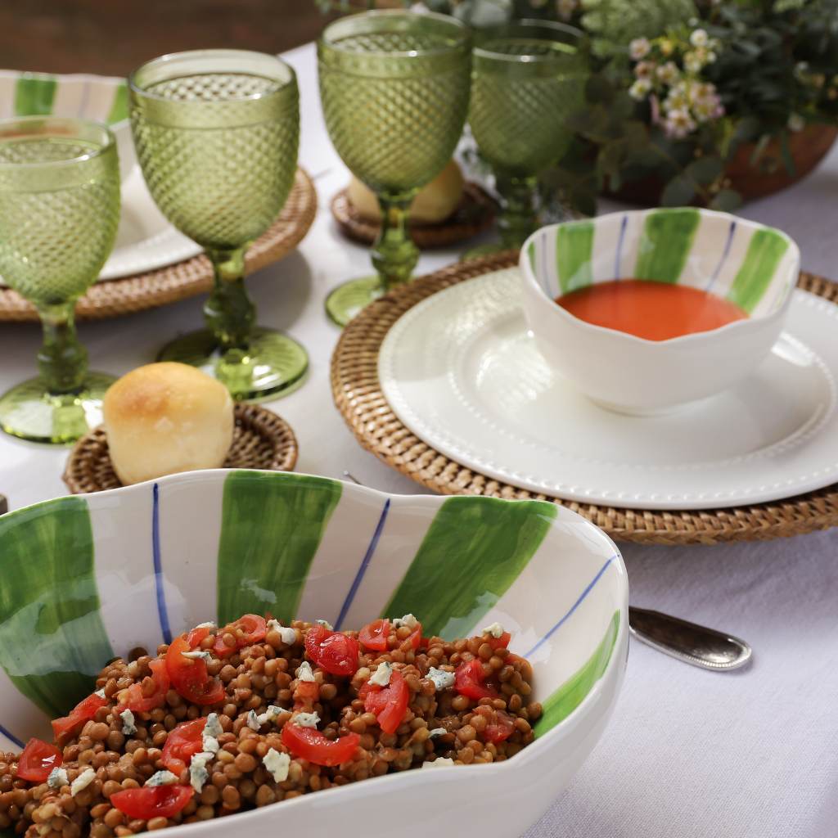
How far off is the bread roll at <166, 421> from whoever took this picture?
I'd say 781 millimetres.
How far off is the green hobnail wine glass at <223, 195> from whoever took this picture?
I'd say 871 millimetres.
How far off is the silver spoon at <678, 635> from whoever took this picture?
I'd say 720 millimetres.
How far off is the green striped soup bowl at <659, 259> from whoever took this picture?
I'd say 895 millimetres.
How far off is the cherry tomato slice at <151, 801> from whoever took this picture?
I'd say 586 millimetres.
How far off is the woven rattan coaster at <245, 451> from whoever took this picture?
I'd say 832 millimetres.
